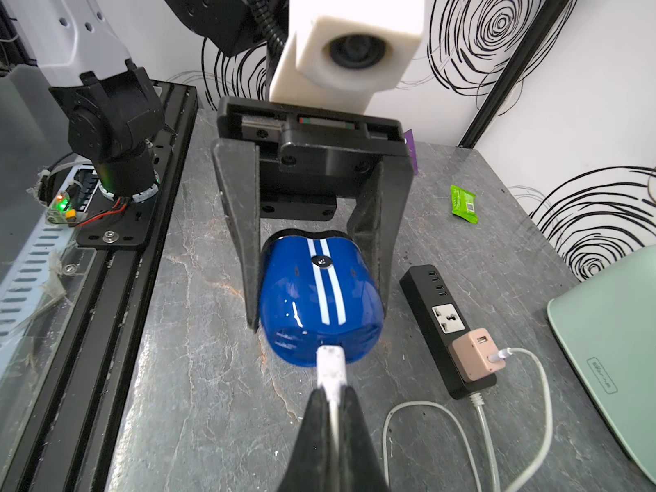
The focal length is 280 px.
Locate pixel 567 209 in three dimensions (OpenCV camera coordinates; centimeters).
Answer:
(49.9, -7.1, 56.4)

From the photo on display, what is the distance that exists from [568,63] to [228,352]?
0.812m

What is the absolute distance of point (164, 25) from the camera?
1.710ft

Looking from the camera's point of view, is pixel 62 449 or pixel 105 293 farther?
pixel 105 293

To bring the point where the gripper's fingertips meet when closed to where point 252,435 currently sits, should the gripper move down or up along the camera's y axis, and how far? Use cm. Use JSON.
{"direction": "down", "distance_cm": 11.5}

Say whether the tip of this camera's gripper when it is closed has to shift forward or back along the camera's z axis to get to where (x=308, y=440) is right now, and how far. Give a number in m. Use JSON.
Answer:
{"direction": "back", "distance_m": 0.025}

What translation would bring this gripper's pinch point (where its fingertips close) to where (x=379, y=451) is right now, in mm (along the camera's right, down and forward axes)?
(50, 141, 179)

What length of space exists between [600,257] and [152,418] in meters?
0.733

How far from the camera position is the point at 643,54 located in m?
0.454

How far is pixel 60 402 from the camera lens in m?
0.248

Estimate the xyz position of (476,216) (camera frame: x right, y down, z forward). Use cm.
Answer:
(29.1, -5.4, 53.6)

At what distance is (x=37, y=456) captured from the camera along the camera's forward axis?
22.5 centimetres

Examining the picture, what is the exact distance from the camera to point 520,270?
488mm

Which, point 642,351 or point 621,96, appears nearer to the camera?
point 642,351

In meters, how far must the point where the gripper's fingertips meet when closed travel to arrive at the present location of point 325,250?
0.061

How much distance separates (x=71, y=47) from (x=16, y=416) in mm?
296

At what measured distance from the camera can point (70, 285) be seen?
29.9 centimetres

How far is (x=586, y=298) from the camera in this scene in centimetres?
36.6

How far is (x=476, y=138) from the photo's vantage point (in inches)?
30.62

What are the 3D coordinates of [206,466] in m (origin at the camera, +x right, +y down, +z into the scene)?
(-0.104, 0.178, 0.239)

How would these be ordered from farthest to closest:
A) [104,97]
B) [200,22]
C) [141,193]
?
[141,193] > [104,97] > [200,22]

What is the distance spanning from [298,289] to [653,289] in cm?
42.2

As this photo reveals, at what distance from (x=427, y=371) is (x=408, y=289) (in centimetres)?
10.1

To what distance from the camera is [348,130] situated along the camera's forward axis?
14.5cm

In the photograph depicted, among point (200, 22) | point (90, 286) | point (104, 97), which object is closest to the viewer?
point (200, 22)

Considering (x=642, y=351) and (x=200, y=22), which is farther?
(x=642, y=351)

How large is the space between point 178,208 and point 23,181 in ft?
0.610
